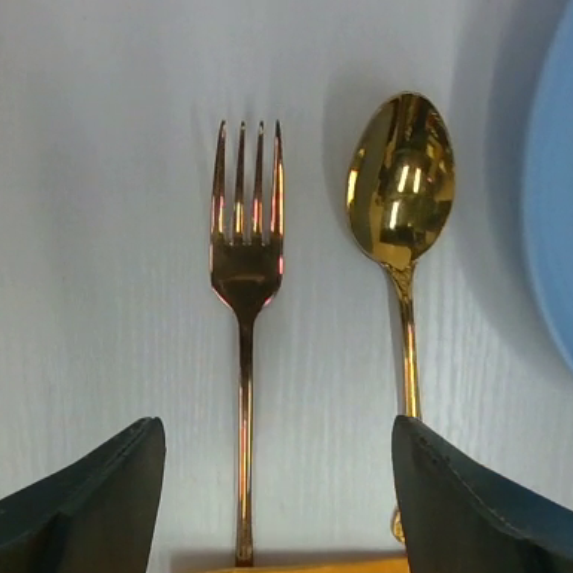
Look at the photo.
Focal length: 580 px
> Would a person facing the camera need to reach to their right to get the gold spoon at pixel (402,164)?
no
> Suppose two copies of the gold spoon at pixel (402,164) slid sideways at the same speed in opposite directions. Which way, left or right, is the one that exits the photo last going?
left
